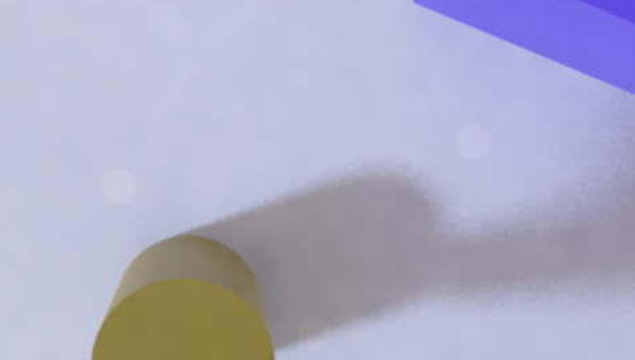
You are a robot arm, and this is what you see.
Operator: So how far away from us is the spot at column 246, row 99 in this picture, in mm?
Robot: 137
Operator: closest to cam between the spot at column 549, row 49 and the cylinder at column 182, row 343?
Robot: cylinder at column 182, row 343
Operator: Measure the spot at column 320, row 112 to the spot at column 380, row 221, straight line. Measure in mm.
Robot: 23
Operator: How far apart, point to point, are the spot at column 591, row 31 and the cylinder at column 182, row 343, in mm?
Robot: 71
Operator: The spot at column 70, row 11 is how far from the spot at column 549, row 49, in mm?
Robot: 81
